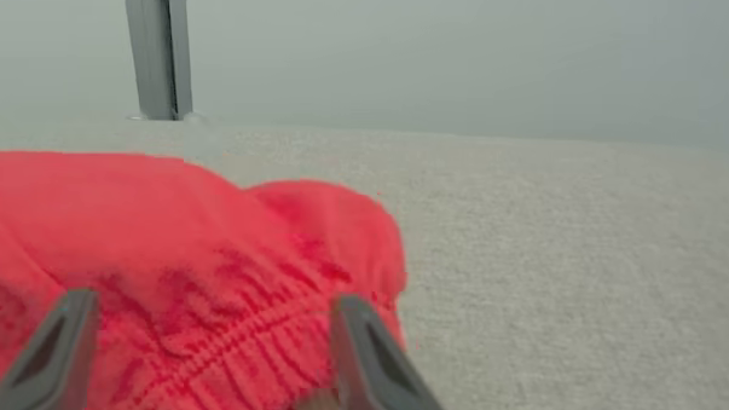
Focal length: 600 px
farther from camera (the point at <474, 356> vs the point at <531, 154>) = point at <531, 154>
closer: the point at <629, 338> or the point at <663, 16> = point at <629, 338>
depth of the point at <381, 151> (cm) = 36.2
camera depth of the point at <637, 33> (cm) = 63.7
